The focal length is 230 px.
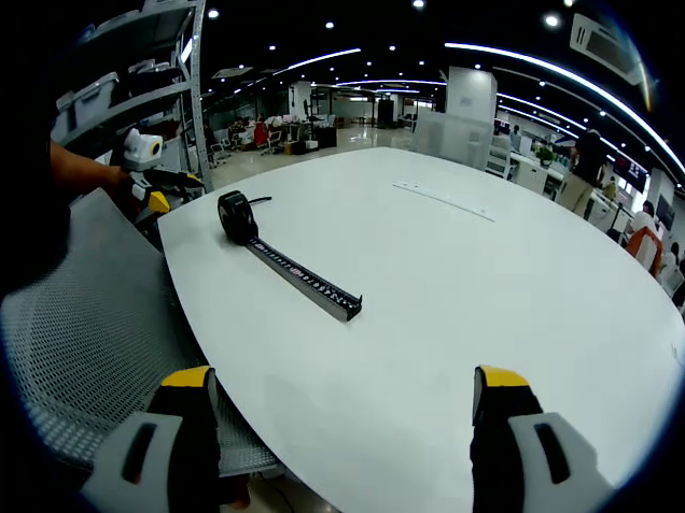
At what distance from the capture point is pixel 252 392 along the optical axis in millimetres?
178

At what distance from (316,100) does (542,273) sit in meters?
6.65

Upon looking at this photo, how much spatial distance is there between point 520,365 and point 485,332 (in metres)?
0.07

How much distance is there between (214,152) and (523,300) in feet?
18.81

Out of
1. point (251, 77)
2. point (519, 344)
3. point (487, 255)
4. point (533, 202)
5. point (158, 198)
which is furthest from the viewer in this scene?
point (251, 77)

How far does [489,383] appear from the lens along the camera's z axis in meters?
0.08

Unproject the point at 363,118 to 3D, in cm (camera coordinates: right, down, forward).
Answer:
(57.5, -389.2, 556.1)

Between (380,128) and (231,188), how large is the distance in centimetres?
619.0

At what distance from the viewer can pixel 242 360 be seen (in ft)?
0.67

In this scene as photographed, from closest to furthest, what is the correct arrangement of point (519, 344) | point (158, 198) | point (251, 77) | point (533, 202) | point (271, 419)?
point (271, 419)
point (519, 344)
point (158, 198)
point (533, 202)
point (251, 77)

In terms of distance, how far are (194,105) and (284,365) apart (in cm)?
118.7

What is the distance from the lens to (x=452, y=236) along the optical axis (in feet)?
1.31

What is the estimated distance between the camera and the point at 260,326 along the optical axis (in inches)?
9.54

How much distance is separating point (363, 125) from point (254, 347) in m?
6.61

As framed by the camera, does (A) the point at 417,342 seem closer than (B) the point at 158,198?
Yes

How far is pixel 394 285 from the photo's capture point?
11.65 inches

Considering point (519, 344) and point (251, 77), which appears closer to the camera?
point (519, 344)

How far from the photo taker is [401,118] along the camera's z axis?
5606 mm

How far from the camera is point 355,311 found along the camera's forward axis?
0.25 metres

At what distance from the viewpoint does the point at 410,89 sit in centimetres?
520.2

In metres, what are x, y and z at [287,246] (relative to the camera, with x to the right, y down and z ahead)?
(-0.092, -0.016, 0.372)

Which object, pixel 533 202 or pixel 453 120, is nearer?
pixel 533 202

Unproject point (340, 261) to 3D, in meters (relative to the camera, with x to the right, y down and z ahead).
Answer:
(-0.002, 0.008, 0.338)
